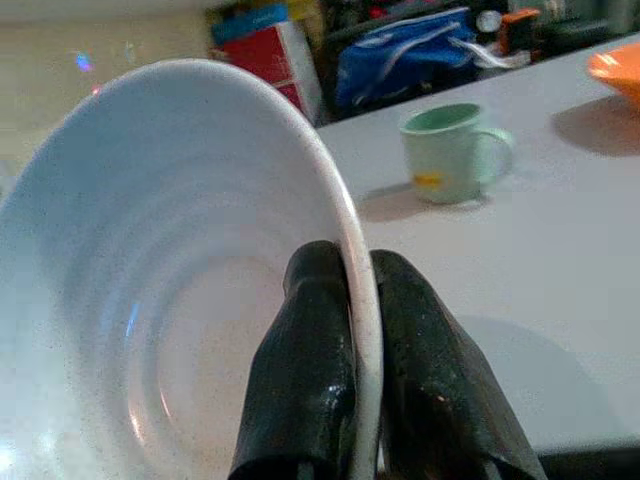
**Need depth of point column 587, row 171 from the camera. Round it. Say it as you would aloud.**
Thirty-seven centimetres

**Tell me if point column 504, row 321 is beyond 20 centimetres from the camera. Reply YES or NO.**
YES

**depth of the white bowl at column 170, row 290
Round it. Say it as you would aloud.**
Fifteen centimetres

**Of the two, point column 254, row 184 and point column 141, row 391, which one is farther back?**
Point column 141, row 391

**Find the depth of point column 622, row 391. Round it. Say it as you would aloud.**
Twenty centimetres

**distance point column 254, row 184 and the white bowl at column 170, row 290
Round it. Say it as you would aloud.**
Six centimetres

